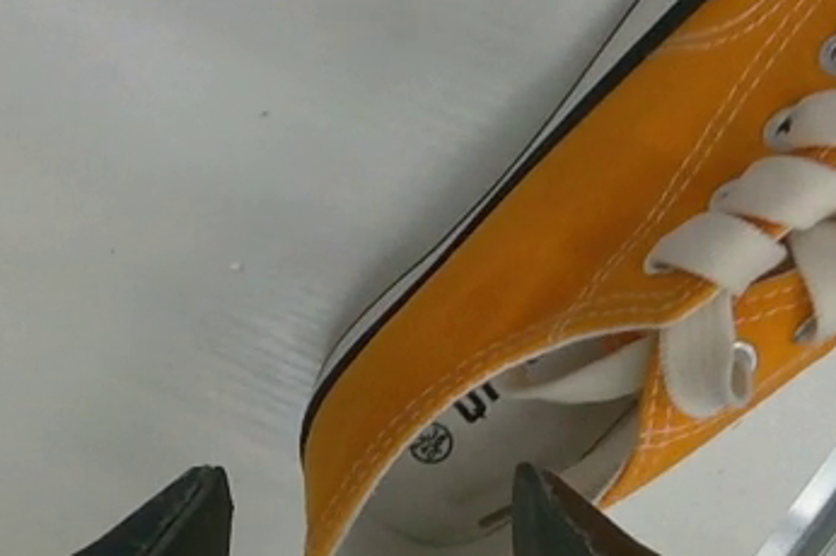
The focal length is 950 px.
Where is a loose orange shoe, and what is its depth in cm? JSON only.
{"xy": [738, 250], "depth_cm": 15.7}
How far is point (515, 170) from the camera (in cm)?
20.4
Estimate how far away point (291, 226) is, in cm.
24.0
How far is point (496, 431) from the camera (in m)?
0.205
